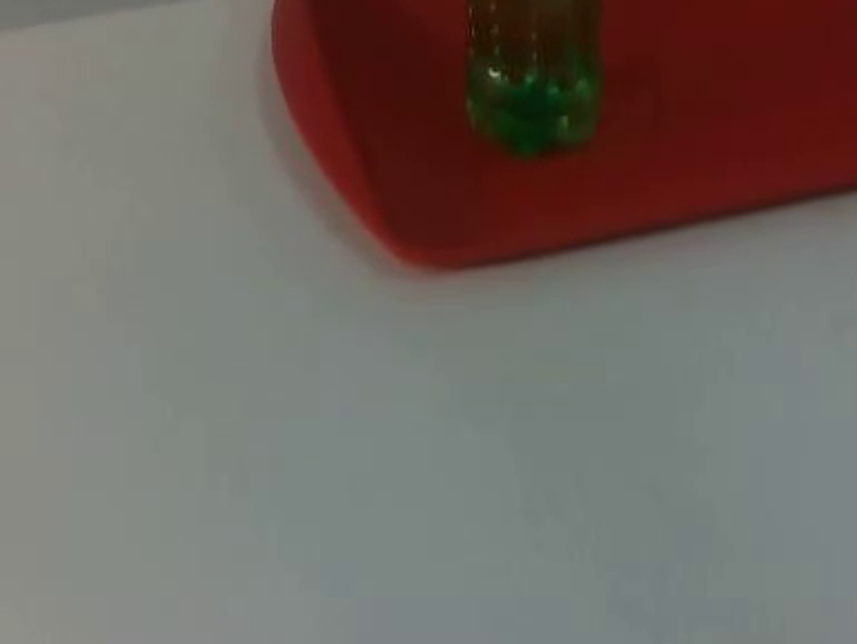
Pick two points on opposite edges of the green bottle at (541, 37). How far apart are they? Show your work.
Real size ≈ 5.6 cm
Edges: (468, 37), (597, 37)
Size in the image = 597 − 468 = 129 px
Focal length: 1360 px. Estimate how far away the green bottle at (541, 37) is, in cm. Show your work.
Depth = focal length × real size ÷ size in the image = 1360 × 5.6 ÷ 129 = 59.0 cm
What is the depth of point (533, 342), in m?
0.56
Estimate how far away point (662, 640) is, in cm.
46.3
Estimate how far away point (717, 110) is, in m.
0.64
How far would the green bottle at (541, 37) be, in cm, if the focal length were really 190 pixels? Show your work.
Depth = focal length × real size ÷ size in the image = 190 × 5.6 ÷ 129 = 8.2 cm
